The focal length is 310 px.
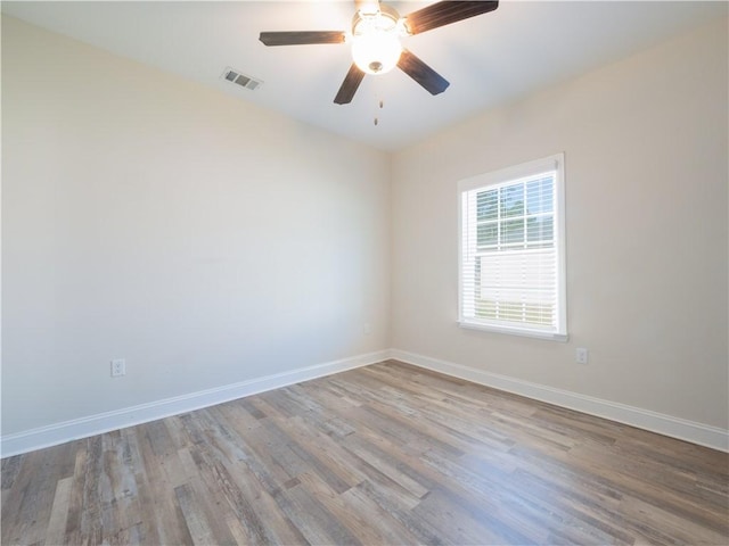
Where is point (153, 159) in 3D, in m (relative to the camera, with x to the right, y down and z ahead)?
(-1.67, -0.90, 2.48)

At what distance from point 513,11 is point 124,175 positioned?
9.53ft

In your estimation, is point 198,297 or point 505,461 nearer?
point 505,461

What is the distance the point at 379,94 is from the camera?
9.36 ft

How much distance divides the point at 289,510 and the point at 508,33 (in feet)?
10.3

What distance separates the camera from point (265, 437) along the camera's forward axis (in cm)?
217

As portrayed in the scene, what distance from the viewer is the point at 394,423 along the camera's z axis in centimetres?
235

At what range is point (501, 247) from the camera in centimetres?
309

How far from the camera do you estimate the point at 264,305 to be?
10.1 feet

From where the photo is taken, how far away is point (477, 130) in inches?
128

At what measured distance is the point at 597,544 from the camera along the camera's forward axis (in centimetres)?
129

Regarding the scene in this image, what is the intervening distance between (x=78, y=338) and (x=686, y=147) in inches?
172

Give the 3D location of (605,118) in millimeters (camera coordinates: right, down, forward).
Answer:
(1883, -1206, 2449)

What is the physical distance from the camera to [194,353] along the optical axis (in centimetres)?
266

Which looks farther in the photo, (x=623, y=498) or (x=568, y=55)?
(x=568, y=55)

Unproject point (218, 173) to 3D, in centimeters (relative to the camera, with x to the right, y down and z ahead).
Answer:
(-131, -89, 280)

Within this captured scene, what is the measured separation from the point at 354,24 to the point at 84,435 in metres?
3.17

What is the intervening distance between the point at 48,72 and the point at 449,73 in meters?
2.87

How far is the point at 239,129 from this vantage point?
292cm

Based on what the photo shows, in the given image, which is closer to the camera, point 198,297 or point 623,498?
point 623,498

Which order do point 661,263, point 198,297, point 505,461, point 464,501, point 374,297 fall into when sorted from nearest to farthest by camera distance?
point 464,501, point 505,461, point 661,263, point 198,297, point 374,297

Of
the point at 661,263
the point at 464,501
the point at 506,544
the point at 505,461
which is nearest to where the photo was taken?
the point at 506,544

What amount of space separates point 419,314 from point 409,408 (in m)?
1.42
